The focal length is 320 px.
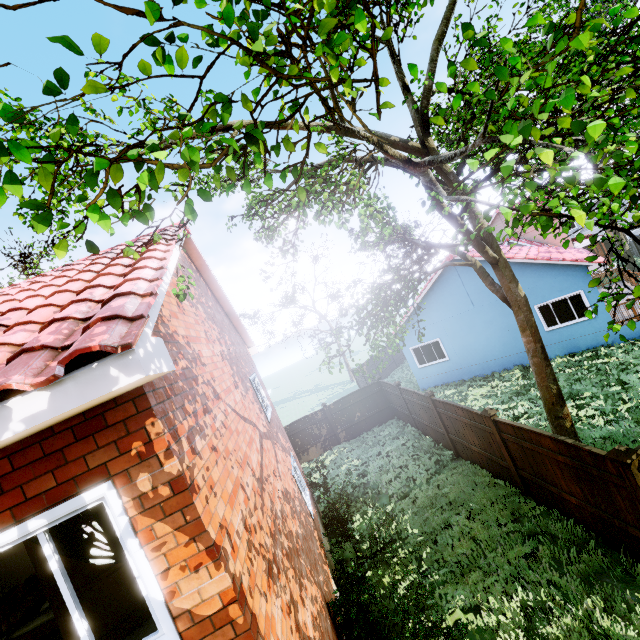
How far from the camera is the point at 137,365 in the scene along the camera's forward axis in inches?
83.7

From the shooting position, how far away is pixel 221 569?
8.71 ft

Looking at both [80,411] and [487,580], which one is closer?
[80,411]

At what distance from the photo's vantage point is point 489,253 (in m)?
8.45

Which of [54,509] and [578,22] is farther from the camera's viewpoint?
[54,509]

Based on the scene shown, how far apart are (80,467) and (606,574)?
8.64m

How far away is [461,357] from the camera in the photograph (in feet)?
60.8

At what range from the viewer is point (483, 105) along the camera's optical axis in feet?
24.5

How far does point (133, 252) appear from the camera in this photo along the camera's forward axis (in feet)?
14.8

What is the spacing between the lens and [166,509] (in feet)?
8.67

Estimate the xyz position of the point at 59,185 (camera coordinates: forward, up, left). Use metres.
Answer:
(6.25, 2.63, 5.09)

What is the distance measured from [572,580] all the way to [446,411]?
5.44 m

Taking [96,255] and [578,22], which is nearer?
[578,22]

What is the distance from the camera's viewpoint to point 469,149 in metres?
3.28

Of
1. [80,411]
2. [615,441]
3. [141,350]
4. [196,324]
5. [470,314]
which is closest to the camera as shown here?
[141,350]

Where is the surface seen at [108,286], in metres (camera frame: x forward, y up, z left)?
(3.74, 0.39, 2.47)

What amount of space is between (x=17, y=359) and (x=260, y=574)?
3063mm

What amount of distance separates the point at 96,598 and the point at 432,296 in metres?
18.0

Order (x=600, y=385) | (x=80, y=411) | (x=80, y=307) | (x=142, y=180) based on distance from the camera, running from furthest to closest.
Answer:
(x=600, y=385) → (x=80, y=307) → (x=80, y=411) → (x=142, y=180)

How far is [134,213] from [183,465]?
209cm

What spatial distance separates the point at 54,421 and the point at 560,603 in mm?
8338

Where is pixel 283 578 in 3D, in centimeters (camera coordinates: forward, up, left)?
(409, -330, 47)

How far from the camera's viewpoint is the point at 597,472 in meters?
5.69
